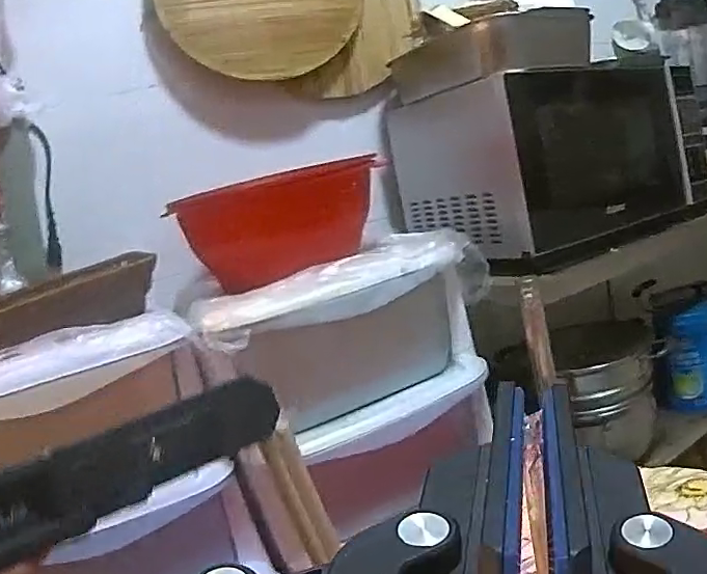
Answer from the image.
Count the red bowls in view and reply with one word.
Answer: One
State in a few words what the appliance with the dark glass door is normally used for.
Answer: Heating food
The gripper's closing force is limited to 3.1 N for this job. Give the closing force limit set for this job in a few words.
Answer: 3.1 N
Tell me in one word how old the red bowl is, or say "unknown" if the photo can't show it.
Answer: Unknown
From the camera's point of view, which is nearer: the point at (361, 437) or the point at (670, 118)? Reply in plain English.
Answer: In the depth comparison of the point at (361, 437) and the point at (670, 118), the closer one is the point at (361, 437).
